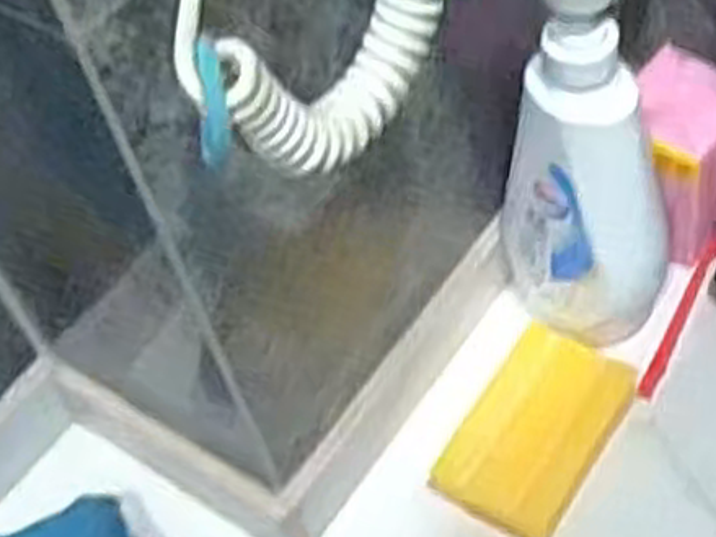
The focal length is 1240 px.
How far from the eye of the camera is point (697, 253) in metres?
0.707

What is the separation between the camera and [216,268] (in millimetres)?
508

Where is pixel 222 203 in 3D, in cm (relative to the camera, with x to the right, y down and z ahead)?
(-5.2, -2.6, 49.4)

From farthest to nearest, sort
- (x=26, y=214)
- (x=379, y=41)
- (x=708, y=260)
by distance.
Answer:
1. (x=708, y=260)
2. (x=26, y=214)
3. (x=379, y=41)

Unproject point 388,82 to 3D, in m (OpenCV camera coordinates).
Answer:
(0.011, -0.068, 0.452)

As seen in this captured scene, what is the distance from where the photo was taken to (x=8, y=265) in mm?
649

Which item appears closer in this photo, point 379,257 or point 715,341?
point 379,257

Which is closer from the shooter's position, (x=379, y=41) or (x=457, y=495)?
(x=379, y=41)

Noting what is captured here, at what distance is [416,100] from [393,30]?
0.137 metres

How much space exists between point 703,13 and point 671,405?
223 millimetres

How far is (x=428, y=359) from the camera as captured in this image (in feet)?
2.262

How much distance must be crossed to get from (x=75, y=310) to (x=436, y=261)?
7.62 inches

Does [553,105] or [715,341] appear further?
[715,341]

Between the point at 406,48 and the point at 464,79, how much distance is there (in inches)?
7.23

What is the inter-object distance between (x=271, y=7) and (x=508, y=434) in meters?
0.296

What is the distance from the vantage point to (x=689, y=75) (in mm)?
679

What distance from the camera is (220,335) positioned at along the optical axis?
53.1 centimetres

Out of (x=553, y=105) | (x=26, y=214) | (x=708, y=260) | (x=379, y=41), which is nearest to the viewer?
(x=379, y=41)

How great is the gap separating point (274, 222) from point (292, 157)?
109 millimetres

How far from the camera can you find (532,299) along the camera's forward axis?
2.326 ft

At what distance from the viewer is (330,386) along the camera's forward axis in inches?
24.84

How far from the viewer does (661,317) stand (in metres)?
0.698

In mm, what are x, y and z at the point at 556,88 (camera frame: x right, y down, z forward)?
(93, -84, 574)
